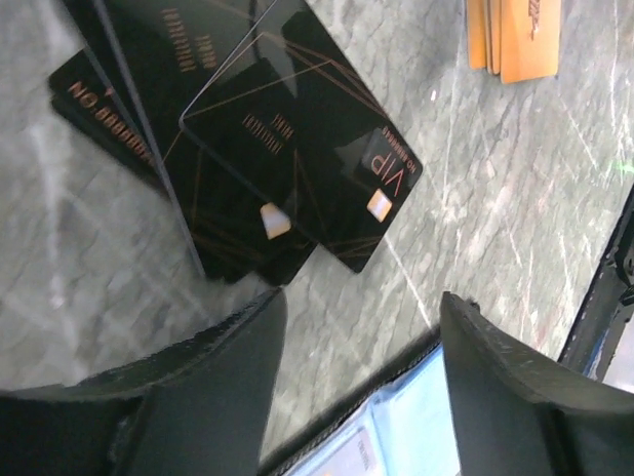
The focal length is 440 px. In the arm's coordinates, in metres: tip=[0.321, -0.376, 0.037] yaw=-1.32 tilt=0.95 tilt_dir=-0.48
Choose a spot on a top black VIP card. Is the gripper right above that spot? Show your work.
Top black VIP card: at (286, 118)
Where the gripper would land: (319, 283)
Gap right in the image ≈ -0.017 m
Gap up in the image ≈ 0.059 m
Image right, in the arm's axes = (cos(yaw), sin(yaw)) = (cos(-1.32), sin(-1.32)) = (0.248, -0.969)
Image up, in the arm's axes = (-sin(yaw), cos(yaw)) = (0.969, 0.248)
Move = gap right * image right + gap up * image up = -0.017 * (0.248, -0.969) + 0.059 * (0.969, 0.248) = (0.053, 0.031) m
New position = tip + move = (0.321, -0.376) + (0.053, 0.031) = (0.374, -0.345) m
Distance to move = sqrt(0.053^2 + 0.031^2) = 0.061 m
Lined up (within 0.02 m)? 0.061 >= 0.02, so no
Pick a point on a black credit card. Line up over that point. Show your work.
Black credit card: at (238, 250)
Where the gripper would land: (319, 283)
Gap right in the image ≈ -0.033 m
Gap up in the image ≈ 0.019 m
Image right, in the arm's axes = (cos(yaw), sin(yaw)) = (cos(-1.32), sin(-1.32)) = (0.248, -0.969)
Image up, in the arm's axes = (-sin(yaw), cos(yaw)) = (0.969, 0.248)
Move = gap right * image right + gap up * image up = -0.033 * (0.248, -0.969) + 0.019 * (0.969, 0.248) = (0.010, 0.037) m
New position = tip + move = (0.321, -0.376) + (0.010, 0.037) = (0.331, -0.339) m
Distance to move = sqrt(0.010^2 + 0.037^2) = 0.038 m
Lined up already (within 0.02 m)? 0.038 >= 0.02, so no
